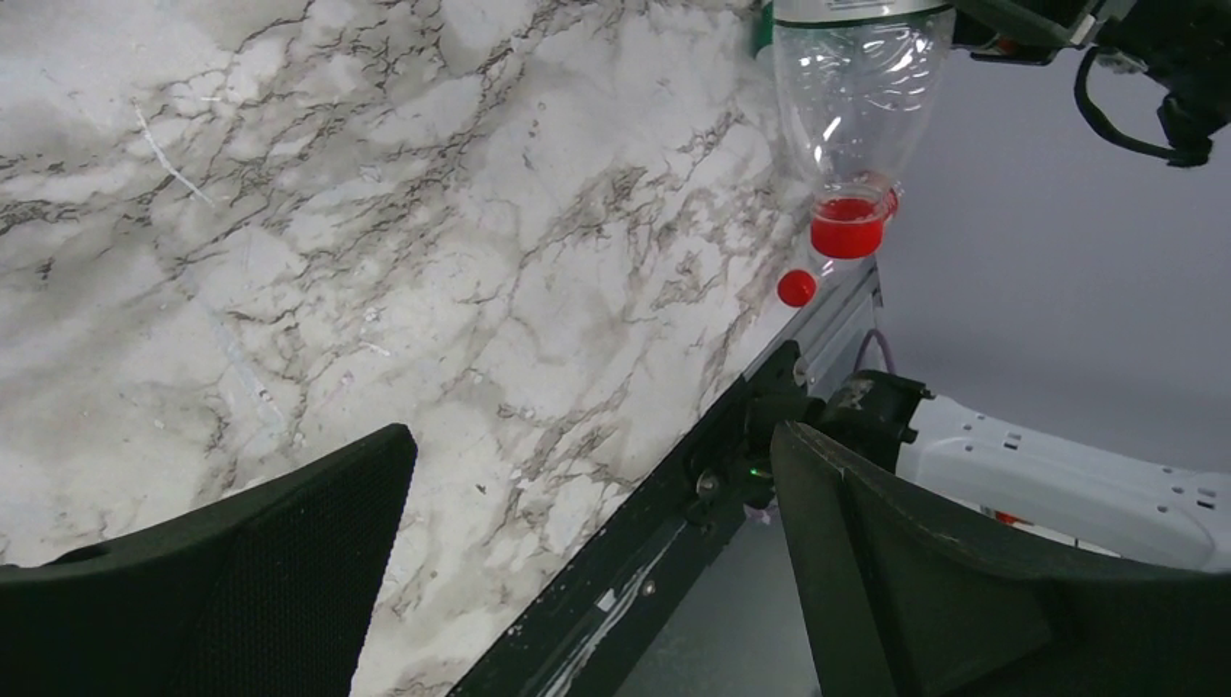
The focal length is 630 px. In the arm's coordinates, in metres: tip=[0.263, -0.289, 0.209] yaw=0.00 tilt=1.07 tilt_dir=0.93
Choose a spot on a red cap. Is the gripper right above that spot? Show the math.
Red cap: pixel (848, 225)
Where the gripper would land: (277, 368)
Offset right in the image: about 0.170 m
Offset up in the image: about 0.063 m
Image right, in the arm's axes = (cos(yaw), sin(yaw)) = (cos(0.00), sin(0.00)) = (1.000, 0.000)
Image up, in the arm's axes = (-sin(yaw), cos(yaw)) = (0.000, 1.000)
Move = offset right * image right + offset up * image up = 0.170 * (1.000, 0.000) + 0.063 * (0.000, 1.000) = (0.170, 0.063) m
Goal = tip + move = (0.263, -0.289) + (0.170, 0.063) = (0.433, -0.226) m
Distance to move = sqrt(0.170^2 + 0.063^2) = 0.181 m
Lined up (within 0.02 m)? 0.181 >= 0.02, so no
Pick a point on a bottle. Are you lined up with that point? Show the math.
Bottle: pixel (861, 50)
Where the gripper would land: (277, 368)
Offset right in the image: about 0.130 m
Offset up in the image: about 0.122 m
Image right, in the arm's axes = (cos(yaw), sin(yaw)) = (cos(0.00), sin(0.00)) = (1.000, 0.000)
Image up, in the arm's axes = (-sin(yaw), cos(yaw)) = (0.000, 1.000)
Move = offset right * image right + offset up * image up = 0.130 * (1.000, 0.000) + 0.122 * (0.000, 1.000) = (0.130, 0.122) m
Goal = tip + move = (0.263, -0.289) + (0.130, 0.122) = (0.393, -0.167) m
Distance to move = sqrt(0.130^2 + 0.122^2) = 0.178 m
Lined up (within 0.02 m)? 0.178 >= 0.02, so no
